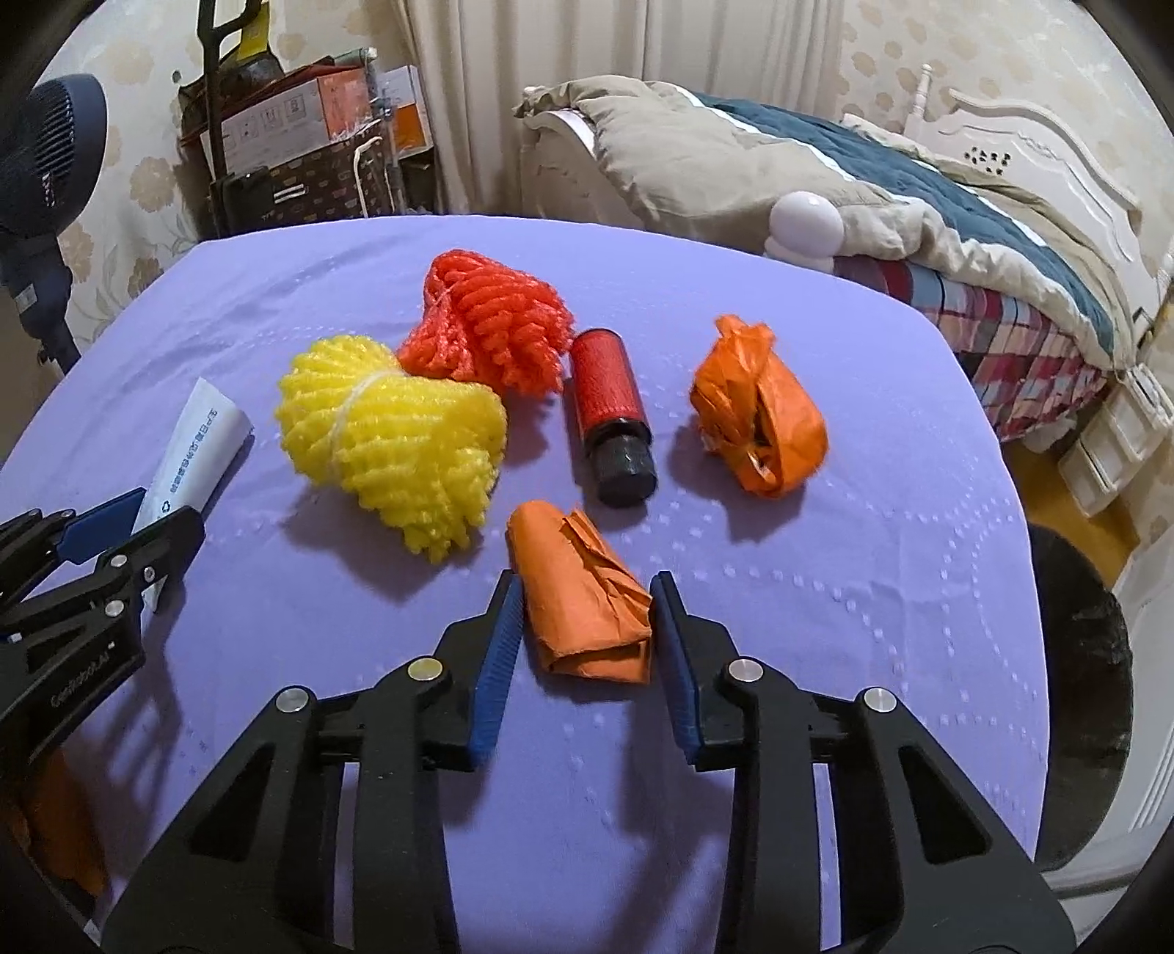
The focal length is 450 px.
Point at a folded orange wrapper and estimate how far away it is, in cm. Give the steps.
Pixel: (580, 595)
Endpoints: (527, 609), (635, 579)
Size in the image = √((635 − 527)² + (609 − 579)²) = 112 px
Actual size ≈ 2.9 cm
Depth = focal length × actual size / size in the image = 450 × 2.9 / 112 = 11.7 cm
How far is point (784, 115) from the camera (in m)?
0.785
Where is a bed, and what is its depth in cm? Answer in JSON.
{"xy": [918, 191], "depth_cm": 35.0}
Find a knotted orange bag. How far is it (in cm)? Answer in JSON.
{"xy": [756, 412], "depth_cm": 13.7}
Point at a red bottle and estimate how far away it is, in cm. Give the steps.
Pixel: (610, 412)
Endpoints: (577, 429), (643, 409)
Size in the image = √((643 − 577)² + (429 − 409)²) = 69 px
Actual size ≈ 2.2 cm
Depth = focal length × actual size / size in the image = 450 × 2.2 / 69 = 14.3 cm
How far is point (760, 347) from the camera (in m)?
0.138
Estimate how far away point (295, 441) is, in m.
0.115
